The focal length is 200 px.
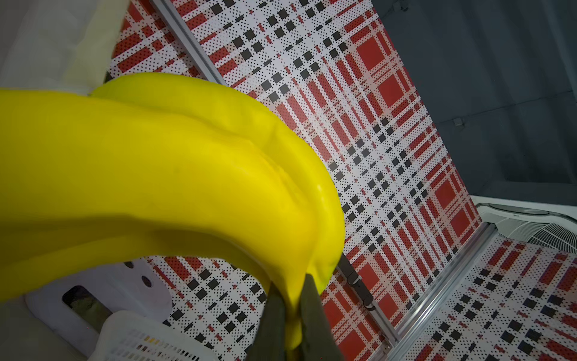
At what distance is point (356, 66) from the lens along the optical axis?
1.851 ft

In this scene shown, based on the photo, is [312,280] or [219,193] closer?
[219,193]

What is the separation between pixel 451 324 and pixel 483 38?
2.450m

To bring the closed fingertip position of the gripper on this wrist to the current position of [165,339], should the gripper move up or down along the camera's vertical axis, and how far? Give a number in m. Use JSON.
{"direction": "down", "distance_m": 0.223}

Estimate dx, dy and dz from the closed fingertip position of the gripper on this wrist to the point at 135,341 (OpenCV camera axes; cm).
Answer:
(-25.6, 20.2, 23.8)

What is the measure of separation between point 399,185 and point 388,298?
12.48 inches

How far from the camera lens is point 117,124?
0.053 meters

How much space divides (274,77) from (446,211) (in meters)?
0.660

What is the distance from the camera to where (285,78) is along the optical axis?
517 mm

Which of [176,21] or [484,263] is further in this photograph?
[484,263]

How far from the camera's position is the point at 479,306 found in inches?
22.07

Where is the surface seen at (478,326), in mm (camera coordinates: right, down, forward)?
(492, 365, 528)

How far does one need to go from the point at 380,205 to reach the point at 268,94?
0.427m

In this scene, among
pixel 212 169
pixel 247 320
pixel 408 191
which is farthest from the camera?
pixel 408 191

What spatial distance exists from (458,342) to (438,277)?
164 mm

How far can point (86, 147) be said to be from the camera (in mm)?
49

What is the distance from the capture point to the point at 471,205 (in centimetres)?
68.3

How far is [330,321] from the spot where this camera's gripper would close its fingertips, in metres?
0.579

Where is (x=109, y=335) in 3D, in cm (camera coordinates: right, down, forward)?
(-25.2, 20.4, 28.0)

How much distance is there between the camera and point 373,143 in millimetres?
585

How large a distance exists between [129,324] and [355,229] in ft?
1.701

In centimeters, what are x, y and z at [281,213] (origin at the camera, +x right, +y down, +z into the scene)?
(-0.3, 1.2, 7.3)

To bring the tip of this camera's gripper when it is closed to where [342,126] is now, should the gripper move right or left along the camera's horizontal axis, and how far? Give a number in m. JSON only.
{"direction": "right", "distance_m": 0.144}

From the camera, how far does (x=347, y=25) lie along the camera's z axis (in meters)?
0.555

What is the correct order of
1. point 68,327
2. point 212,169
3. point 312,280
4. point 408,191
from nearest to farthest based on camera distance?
point 212,169 → point 312,280 → point 68,327 → point 408,191

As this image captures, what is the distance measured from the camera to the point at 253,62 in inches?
19.57

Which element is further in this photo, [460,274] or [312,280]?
[460,274]
